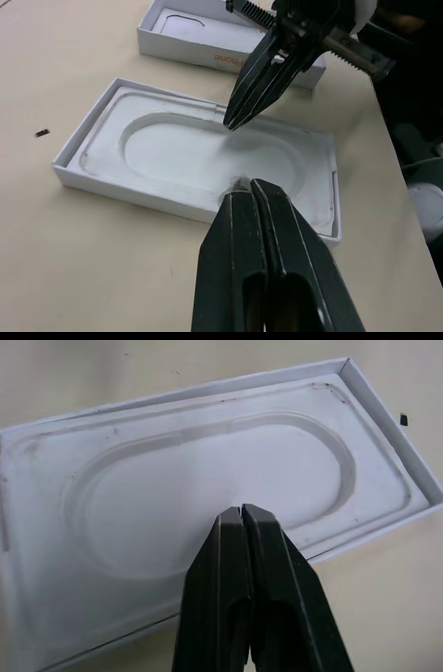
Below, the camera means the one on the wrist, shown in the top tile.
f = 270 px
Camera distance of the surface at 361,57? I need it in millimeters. 164
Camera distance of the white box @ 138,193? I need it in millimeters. 171
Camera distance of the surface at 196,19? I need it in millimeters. 324
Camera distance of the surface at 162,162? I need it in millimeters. 196
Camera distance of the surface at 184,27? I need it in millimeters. 315
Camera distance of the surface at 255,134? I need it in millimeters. 220
